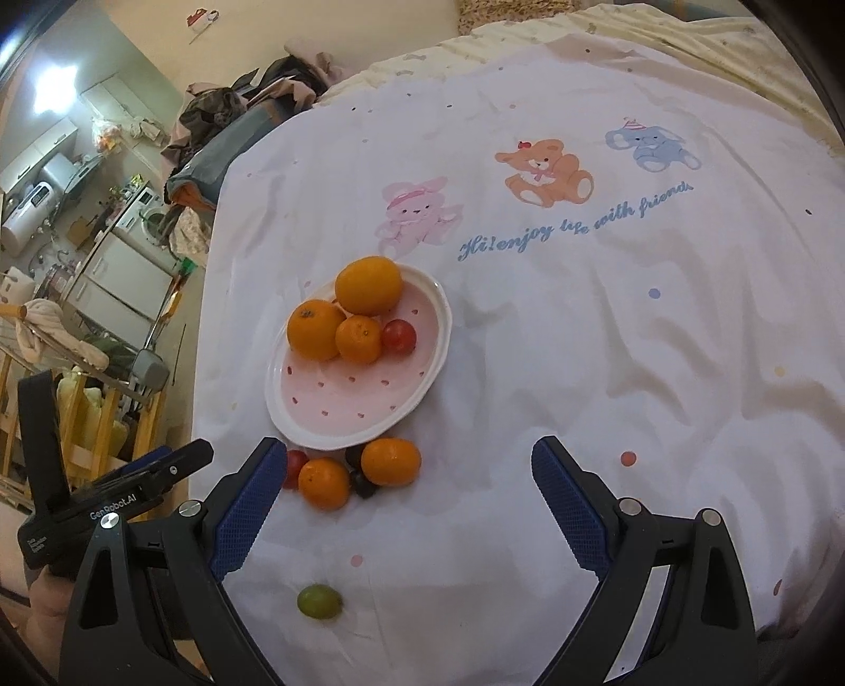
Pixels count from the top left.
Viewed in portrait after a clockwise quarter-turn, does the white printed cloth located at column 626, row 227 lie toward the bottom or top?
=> Bottom
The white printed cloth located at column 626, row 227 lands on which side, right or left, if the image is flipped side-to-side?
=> Left
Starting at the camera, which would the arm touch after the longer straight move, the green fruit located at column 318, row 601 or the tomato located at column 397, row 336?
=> The tomato
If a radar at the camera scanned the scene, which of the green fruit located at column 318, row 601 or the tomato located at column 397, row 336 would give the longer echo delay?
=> The tomato
